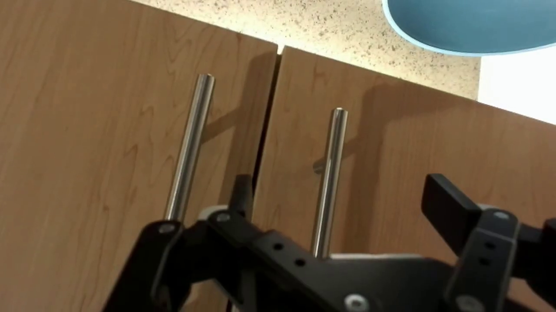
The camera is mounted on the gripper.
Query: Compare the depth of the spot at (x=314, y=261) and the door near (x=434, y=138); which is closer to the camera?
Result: The spot at (x=314, y=261), by the look of it.
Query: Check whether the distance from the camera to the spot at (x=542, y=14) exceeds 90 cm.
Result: Nope.
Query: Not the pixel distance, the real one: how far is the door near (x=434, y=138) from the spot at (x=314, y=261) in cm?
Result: 22.4 cm or so.
